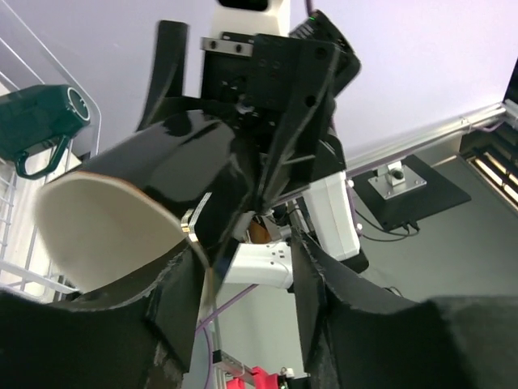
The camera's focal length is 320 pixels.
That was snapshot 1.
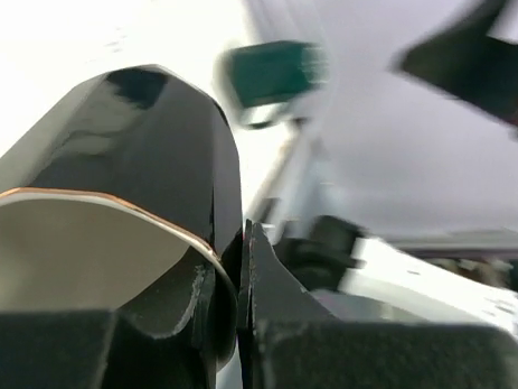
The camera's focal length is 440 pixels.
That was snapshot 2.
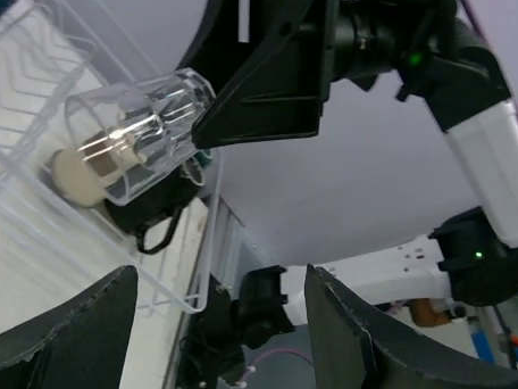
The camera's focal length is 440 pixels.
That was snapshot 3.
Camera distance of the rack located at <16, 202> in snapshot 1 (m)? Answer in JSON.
{"answer_m": 0.420}
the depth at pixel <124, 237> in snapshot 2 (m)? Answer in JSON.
{"answer_m": 0.154}
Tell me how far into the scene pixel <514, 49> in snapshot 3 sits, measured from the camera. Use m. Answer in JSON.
{"answer_m": 0.659}
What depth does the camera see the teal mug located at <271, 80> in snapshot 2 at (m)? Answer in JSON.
{"answer_m": 0.551}
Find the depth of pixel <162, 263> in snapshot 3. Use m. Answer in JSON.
{"answer_m": 0.629}
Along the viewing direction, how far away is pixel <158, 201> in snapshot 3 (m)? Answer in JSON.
{"answer_m": 0.534}
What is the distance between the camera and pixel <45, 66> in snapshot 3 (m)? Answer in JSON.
{"answer_m": 0.592}
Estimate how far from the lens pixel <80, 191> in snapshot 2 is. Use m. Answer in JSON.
{"answer_m": 0.091}
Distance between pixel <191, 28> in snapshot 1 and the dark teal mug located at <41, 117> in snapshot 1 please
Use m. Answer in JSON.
{"answer_m": 0.280}
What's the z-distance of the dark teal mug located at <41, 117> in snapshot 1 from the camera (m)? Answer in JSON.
{"answer_m": 0.396}
